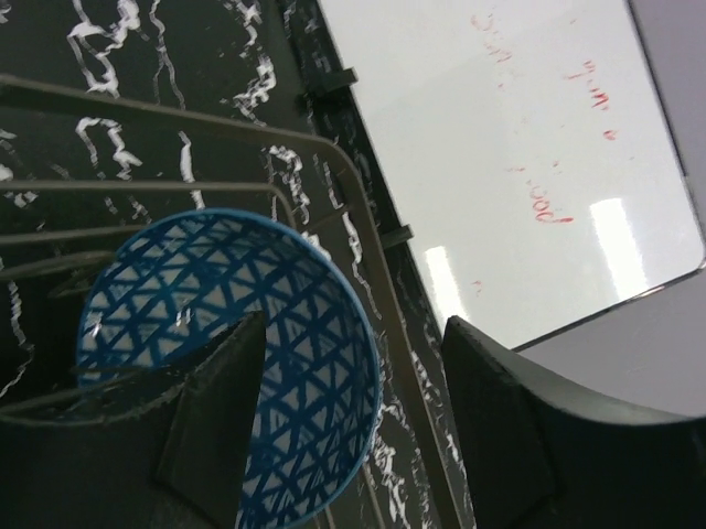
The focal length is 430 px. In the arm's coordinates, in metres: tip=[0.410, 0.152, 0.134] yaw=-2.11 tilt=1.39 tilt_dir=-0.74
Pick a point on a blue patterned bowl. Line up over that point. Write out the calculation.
Blue patterned bowl: at (200, 269)
Spot straight below the gripper: (348, 326)
Gap right in the picture ~ -0.033 m
Gap up in the picture ~ 0.024 m
Picture right, in the arm's axes = (cos(yaw), sin(yaw)) = (cos(-2.11), sin(-2.11)) = (-0.513, -0.858)
Picture up, in the arm's axes = (-sin(yaw), cos(yaw)) = (0.858, -0.513)
Move = gap right * picture right + gap up * picture up = -0.033 * (-0.513, -0.858) + 0.024 * (0.858, -0.513) = (0.038, 0.016) m
New position = tip + move = (0.410, 0.152) + (0.038, 0.016) = (0.448, 0.168) m
Length of the move = sqrt(0.038**2 + 0.016**2) = 0.041 m
Lined up before the move (within 0.02 m)? 0.041 >= 0.02, so no
